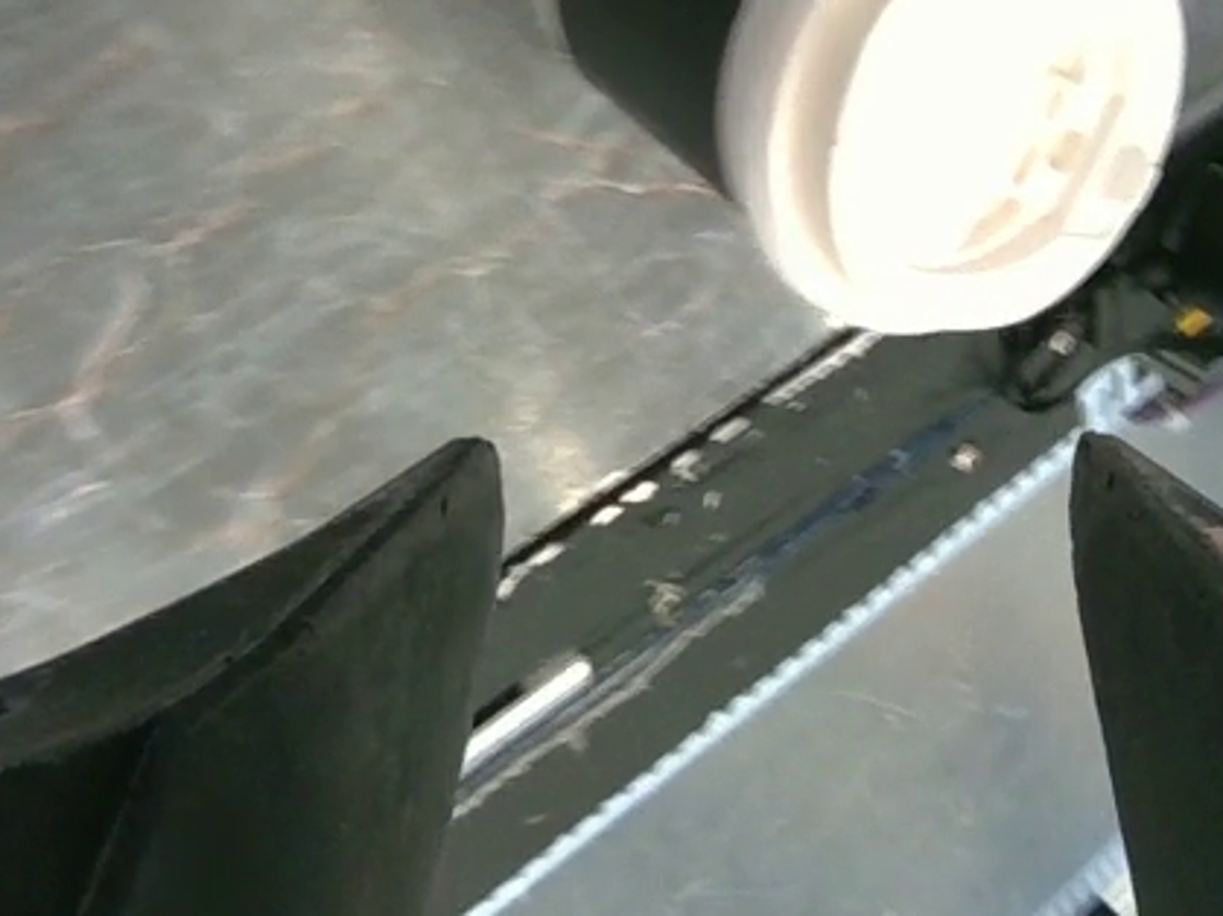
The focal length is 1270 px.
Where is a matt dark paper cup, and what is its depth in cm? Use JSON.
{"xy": [874, 24], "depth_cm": 19.6}
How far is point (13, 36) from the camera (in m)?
0.231
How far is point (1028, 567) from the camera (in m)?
0.539
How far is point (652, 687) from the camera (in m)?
0.416
